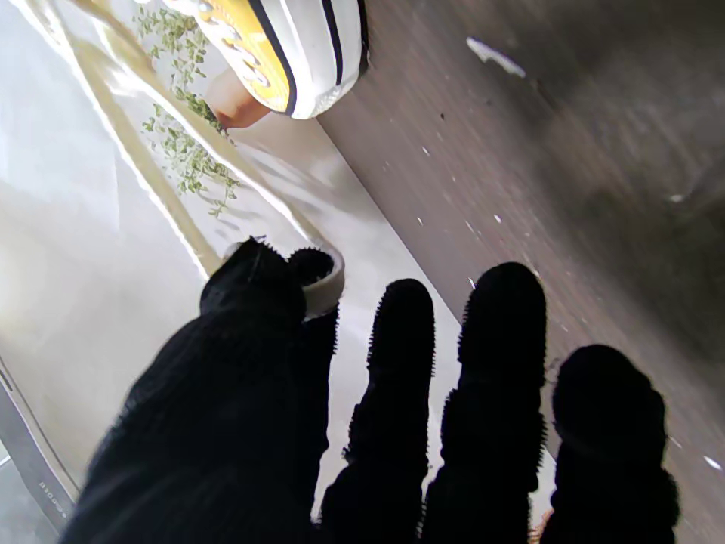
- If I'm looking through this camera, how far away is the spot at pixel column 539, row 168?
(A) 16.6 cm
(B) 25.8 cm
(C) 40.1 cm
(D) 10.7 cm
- D
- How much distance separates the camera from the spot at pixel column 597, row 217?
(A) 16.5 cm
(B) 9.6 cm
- B
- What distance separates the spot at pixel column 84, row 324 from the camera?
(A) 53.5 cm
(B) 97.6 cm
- A
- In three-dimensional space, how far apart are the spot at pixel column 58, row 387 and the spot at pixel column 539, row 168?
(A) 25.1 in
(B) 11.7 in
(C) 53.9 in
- A
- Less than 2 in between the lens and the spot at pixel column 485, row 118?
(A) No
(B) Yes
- A
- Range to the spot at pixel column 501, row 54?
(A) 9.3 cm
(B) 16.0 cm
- A
